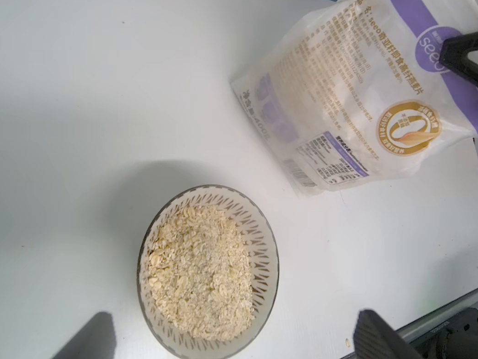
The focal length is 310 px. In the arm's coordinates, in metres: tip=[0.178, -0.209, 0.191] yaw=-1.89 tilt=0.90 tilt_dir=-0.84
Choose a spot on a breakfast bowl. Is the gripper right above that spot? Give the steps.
Breakfast bowl: at (265, 255)
Where the gripper would land: (112, 274)
Gap right in the picture ≈ 0.111 m
Gap up in the picture ≈ 0.012 m
Picture right, in the arm's axes = (cos(yaw), sin(yaw)) = (cos(-1.89), sin(-1.89)) = (-0.314, -0.949)
Picture up, in the arm's axes = (-sin(yaw), cos(yaw)) = (0.949, -0.314)
Move = gap right · picture right + gap up · picture up = 0.111 · (-0.314, -0.949) + 0.012 · (0.949, -0.314) = (-0.023, -0.109) m
Goal = tip + move = (0.178, -0.209) + (-0.023, -0.109) = (0.155, -0.318) m
Length of the move = √((-0.023)² + (-0.109)²) = 0.111 m
Lined up (within 0.02 m)? 0.111 ≥ 0.02, so no
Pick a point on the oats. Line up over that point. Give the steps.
Oats: at (198, 274)
Where the gripper would land: (112, 274)
Gap right in the picture ≈ 0.051 m
Gap up in the picture ≈ 0.001 m
Picture right, in the arm's axes = (cos(yaw), sin(yaw)) = (cos(-1.89), sin(-1.89)) = (-0.314, -0.949)
Picture up, in the arm's axes = (-sin(yaw), cos(yaw)) = (0.949, -0.314)
Move = gap right · picture right + gap up · picture up = 0.051 · (-0.314, -0.949) + 0.001 · (0.949, -0.314) = (-0.015, -0.049) m
Goal = tip + move = (0.178, -0.209) + (-0.015, -0.049) = (0.163, -0.258) m
Length of the move = √((-0.015)² + (-0.049)²) = 0.051 m
Already lined up (within 0.02 m)? 0.051 ≥ 0.02, so no
